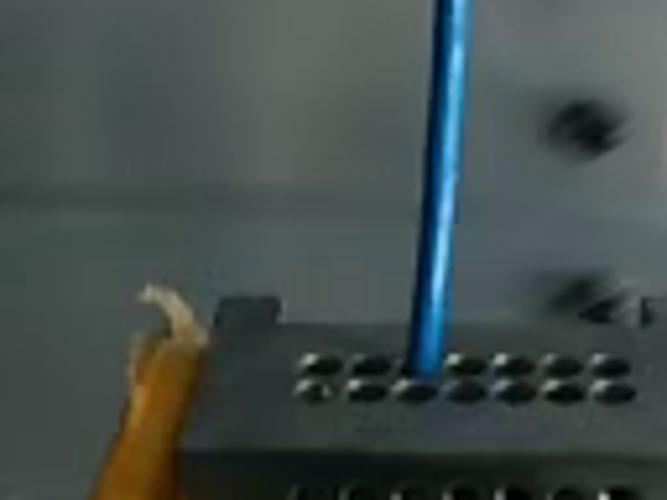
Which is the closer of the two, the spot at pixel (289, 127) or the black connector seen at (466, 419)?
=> the black connector seen at (466, 419)
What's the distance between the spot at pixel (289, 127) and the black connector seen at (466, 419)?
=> 15.5 cm
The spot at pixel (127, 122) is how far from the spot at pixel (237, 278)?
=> 3.2 cm
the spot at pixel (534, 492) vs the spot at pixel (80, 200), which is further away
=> the spot at pixel (80, 200)
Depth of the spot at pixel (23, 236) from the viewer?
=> 27.4 cm
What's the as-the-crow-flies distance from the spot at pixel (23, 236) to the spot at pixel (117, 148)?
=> 2.3 cm
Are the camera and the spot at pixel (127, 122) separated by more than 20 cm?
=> yes
